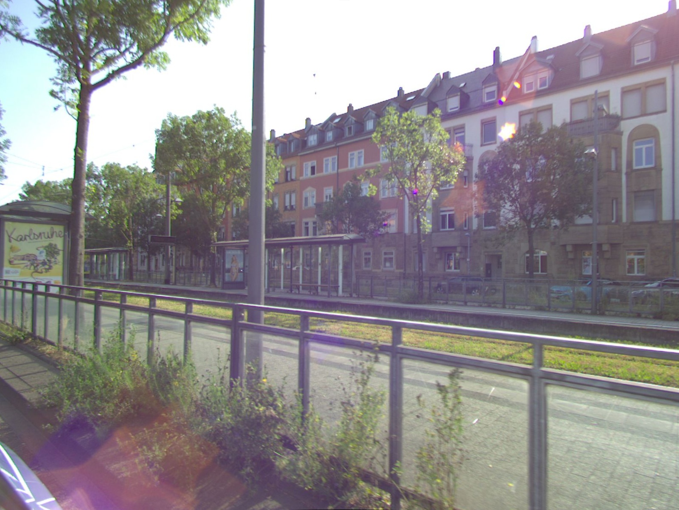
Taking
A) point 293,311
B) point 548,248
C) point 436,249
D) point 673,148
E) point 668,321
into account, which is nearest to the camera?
point 668,321

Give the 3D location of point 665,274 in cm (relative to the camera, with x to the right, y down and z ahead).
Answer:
(2104, 124, 2697)

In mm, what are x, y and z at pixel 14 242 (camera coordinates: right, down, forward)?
(-7437, -292, 9831)

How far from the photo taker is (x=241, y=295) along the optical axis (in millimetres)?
19321

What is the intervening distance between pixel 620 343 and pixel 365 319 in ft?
21.2

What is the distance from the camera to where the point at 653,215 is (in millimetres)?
27648

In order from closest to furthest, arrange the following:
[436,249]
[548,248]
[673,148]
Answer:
[673,148] < [548,248] < [436,249]

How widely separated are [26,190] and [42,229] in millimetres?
47888

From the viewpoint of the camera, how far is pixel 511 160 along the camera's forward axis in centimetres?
2265

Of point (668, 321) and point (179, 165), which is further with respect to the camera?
point (179, 165)

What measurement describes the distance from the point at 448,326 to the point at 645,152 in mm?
25647

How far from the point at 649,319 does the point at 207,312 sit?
525 inches

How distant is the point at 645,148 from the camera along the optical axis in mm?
28183

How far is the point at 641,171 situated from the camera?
27950 millimetres

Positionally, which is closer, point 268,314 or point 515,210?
point 268,314

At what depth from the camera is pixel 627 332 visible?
918 centimetres

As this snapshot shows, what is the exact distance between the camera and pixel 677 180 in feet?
87.5

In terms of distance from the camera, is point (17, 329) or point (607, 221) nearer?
point (17, 329)

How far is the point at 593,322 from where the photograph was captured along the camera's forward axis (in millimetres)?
9823

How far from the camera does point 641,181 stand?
91.7 feet

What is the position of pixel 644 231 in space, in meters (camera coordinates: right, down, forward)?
(20.28, -1.48, 27.75)

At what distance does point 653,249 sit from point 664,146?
655 cm

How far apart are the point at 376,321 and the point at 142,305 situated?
10.5 meters
